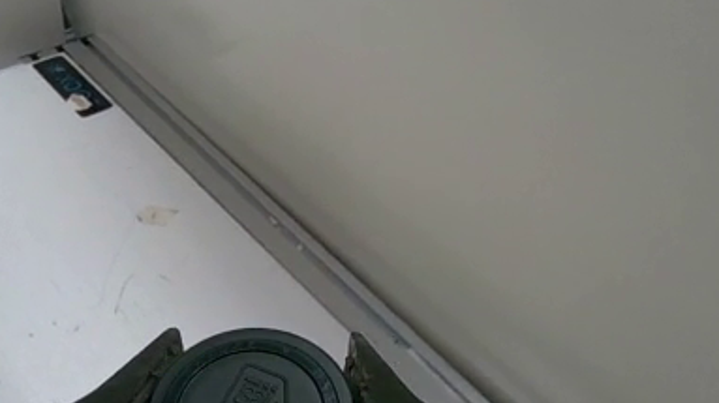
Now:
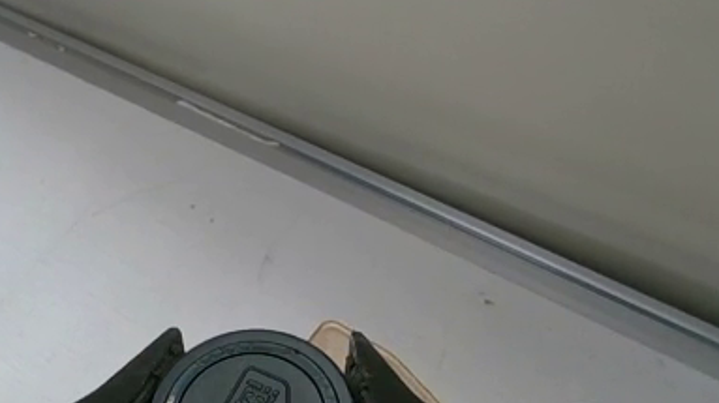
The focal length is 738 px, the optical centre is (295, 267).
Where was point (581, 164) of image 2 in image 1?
out of view
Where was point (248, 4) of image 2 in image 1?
[525, 315]
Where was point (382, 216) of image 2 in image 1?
out of view
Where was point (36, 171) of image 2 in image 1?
out of view
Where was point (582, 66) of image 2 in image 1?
out of view
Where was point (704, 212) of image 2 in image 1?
out of view
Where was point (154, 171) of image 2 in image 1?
out of view
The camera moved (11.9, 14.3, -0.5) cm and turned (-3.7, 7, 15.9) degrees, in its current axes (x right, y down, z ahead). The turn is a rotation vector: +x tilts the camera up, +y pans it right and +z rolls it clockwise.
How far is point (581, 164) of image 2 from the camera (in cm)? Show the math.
Match in image 1: out of view, so can't triangulate
Depth by eye: about 42.3 cm
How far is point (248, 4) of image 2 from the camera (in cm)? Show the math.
Match in image 1: (525, 315)
Lens distortion: small
Without the rotation = (525, 315) rotated by (3.7, -7, -15.9) degrees = (428, 216)
Disparity in y = 216 - 4 = 212 px
Pixels from centre = 216 - 267 = -51 px
Depth = (focal length * move down - pixels from centre * move ahead) / disparity = (738 * 14.3 - (-51) * (-0.5)) / 212 = (10553.4 - 25.5) / 212 = 10527.9 / 212 = 49.7 cm
